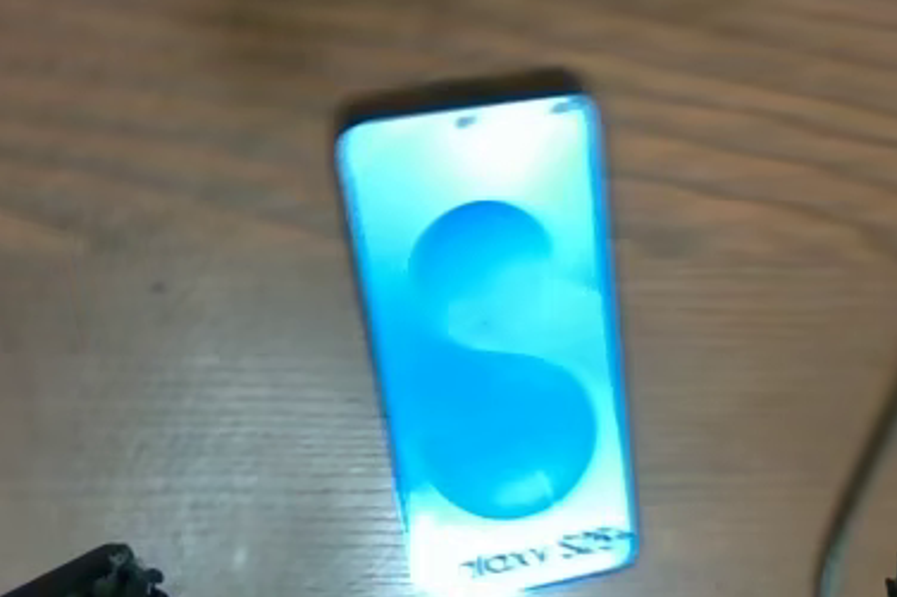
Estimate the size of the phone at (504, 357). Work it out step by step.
Actual size: about 16.1 cm
Opposite edges: (457, 82), (544, 583)
Apparent size = sqrt((544 - 457)^2 + (583 - 82)^2) = 508 px
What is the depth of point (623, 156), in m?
0.235
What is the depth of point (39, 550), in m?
0.229
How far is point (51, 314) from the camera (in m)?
0.215
